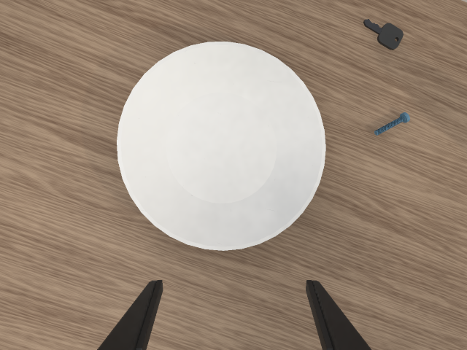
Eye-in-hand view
estimated depth of the key ... 35.7 centimeters
estimated depth of the plate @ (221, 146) ... 33.3 centimeters
estimated depth of the bolt ... 35.2 centimeters
